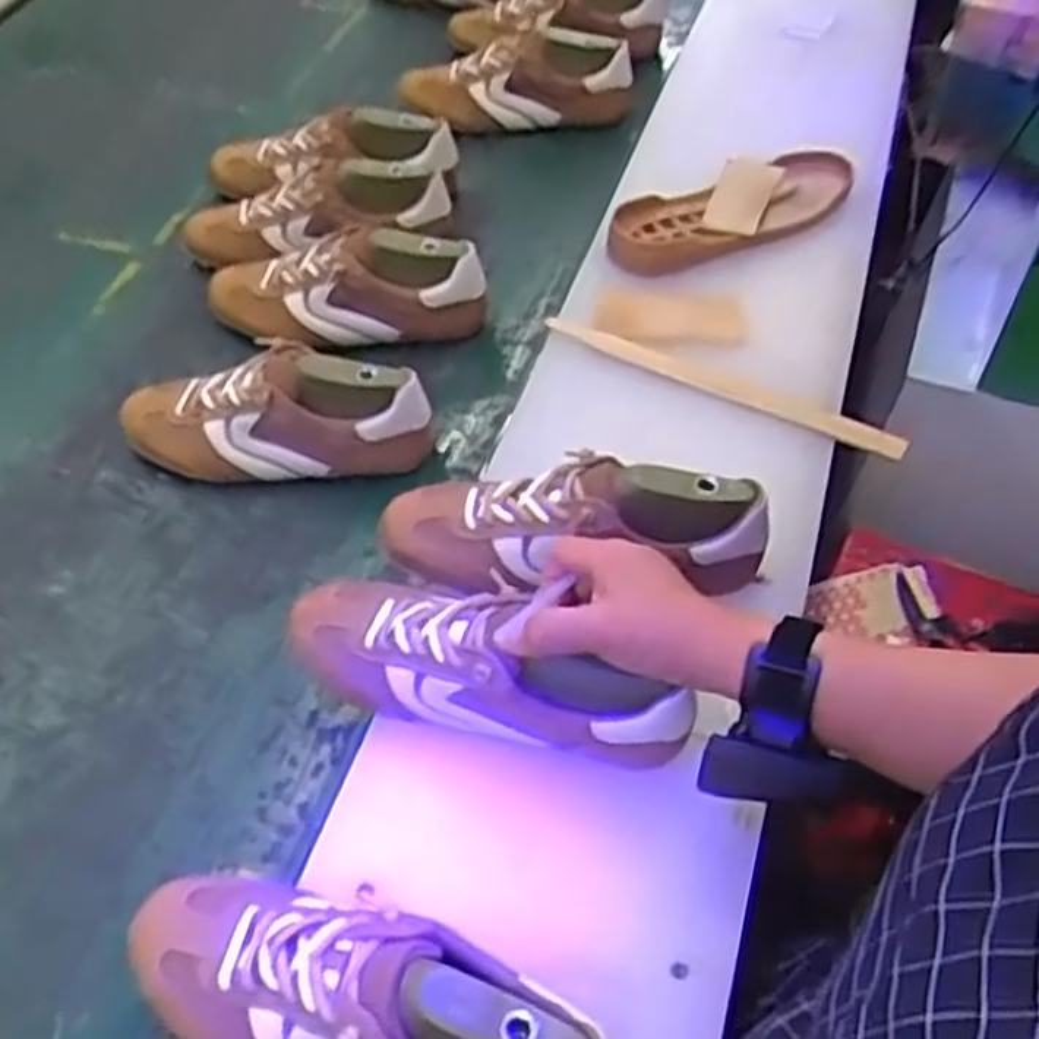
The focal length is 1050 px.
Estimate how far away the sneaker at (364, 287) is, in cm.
95.3
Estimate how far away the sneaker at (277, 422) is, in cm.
85.5
